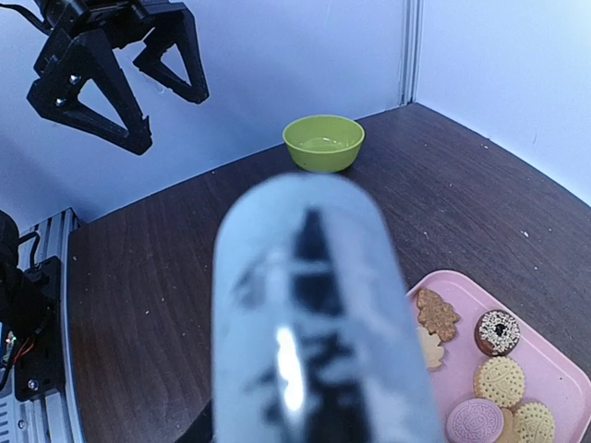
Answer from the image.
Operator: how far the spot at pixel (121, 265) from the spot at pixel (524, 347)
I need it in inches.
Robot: 17.5 inches
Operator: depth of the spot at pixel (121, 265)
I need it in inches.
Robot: 13.2 inches
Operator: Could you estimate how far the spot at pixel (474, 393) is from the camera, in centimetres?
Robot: 20.2 centimetres
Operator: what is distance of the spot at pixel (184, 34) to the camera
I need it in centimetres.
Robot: 20.7 centimetres
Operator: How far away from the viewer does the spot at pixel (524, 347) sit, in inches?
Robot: 8.7 inches
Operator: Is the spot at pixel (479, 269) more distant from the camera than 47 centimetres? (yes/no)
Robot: no
